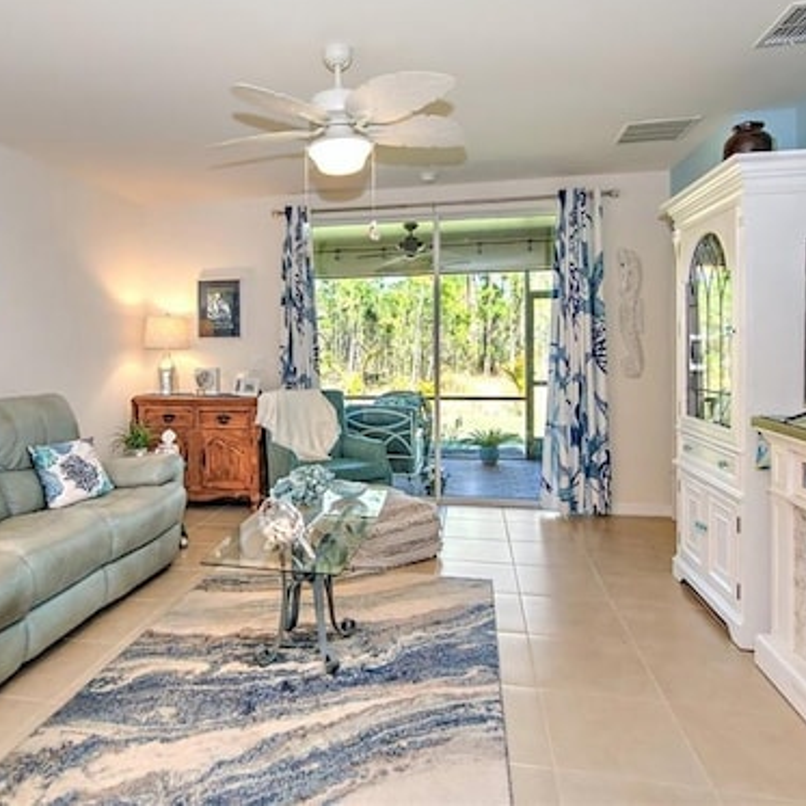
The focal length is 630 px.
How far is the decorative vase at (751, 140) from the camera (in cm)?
304.5
